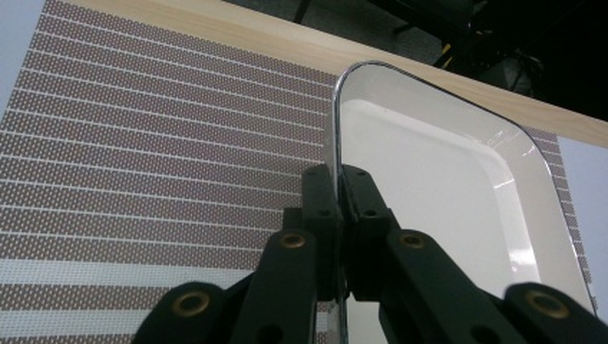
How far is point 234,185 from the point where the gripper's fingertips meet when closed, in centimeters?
9.9

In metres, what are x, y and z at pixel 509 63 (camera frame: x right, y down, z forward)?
(1.008, -0.533, 1.514)

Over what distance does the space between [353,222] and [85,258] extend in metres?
0.151

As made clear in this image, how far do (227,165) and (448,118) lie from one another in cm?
15.5

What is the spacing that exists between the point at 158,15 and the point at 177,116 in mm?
82

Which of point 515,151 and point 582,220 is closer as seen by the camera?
point 515,151

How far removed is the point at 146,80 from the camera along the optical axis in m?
0.195

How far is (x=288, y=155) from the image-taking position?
0.215m

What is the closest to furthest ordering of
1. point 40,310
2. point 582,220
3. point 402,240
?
point 402,240
point 40,310
point 582,220

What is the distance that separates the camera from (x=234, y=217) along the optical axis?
191 millimetres

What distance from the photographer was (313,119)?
0.231 metres

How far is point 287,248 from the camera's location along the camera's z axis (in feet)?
0.228

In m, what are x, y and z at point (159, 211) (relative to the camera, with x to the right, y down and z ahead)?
(-0.083, 0.022, 0.177)

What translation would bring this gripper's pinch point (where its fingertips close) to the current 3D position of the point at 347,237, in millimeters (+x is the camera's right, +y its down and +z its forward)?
(2, 10, -29)

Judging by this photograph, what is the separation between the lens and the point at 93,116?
179 mm

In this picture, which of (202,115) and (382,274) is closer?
(382,274)

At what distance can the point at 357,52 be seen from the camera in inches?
11.30

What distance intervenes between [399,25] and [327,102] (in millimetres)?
1271

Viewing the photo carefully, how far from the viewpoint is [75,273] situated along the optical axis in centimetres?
15.6

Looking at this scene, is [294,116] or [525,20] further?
[525,20]

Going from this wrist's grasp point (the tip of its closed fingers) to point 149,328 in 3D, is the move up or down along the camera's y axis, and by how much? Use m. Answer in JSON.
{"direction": "down", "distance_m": 0.019}

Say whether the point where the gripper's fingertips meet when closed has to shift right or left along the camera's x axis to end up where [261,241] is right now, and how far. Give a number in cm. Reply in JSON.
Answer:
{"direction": "left", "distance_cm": 3.6}

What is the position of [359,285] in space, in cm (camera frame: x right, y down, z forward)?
(1.4, 3.0, 8.2)

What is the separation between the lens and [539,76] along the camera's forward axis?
1409 mm

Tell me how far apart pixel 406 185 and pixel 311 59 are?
134 millimetres

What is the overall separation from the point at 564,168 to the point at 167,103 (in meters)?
0.383

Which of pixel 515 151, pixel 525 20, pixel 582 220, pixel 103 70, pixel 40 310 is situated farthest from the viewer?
pixel 525 20
